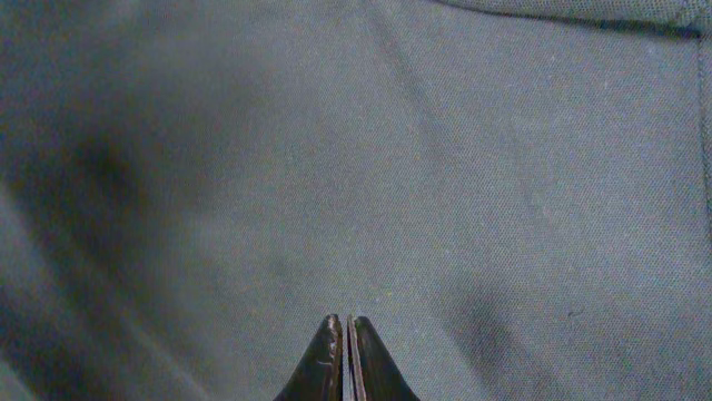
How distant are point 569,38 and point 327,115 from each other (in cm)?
9.6

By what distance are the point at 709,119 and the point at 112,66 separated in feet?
0.810

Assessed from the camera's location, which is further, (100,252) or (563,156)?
(100,252)

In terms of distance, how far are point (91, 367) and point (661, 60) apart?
0.281m

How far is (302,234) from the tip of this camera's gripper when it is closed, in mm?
67

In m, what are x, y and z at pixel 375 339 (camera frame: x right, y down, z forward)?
(0.005, 0.030, 0.077)

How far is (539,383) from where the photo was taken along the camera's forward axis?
0.453 feet

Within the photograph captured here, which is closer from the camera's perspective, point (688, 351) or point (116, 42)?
point (688, 351)

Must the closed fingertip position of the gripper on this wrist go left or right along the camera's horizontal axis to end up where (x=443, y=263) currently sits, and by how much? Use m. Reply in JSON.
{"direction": "right", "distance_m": 0.036}

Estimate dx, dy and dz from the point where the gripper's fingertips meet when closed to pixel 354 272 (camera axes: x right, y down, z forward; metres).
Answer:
(0.001, -0.004, 0.056)

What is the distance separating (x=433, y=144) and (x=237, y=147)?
0.085 m

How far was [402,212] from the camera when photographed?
14.7 centimetres

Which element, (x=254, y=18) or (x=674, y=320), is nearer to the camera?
(x=674, y=320)

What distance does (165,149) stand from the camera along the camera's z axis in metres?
0.167

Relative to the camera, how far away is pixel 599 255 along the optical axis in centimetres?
13.3

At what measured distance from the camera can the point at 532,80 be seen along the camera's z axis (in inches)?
5.34

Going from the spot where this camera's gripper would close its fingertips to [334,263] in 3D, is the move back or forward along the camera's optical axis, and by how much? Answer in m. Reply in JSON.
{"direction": "forward", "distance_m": 0.058}

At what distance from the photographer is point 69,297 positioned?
0.181 metres

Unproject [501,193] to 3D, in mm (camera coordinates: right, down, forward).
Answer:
(57, -2, 139)

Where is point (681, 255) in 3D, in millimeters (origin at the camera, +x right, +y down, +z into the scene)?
(117, 20, 128)

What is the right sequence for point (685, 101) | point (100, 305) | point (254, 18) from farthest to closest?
point (100, 305), point (254, 18), point (685, 101)

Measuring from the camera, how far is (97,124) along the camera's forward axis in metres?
0.175

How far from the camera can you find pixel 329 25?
15.0 cm

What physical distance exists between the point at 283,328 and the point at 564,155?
0.134 m

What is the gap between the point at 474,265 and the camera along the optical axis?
142 mm

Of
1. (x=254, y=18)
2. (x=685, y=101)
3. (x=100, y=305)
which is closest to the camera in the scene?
(x=685, y=101)

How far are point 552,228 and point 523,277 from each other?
0.85 inches
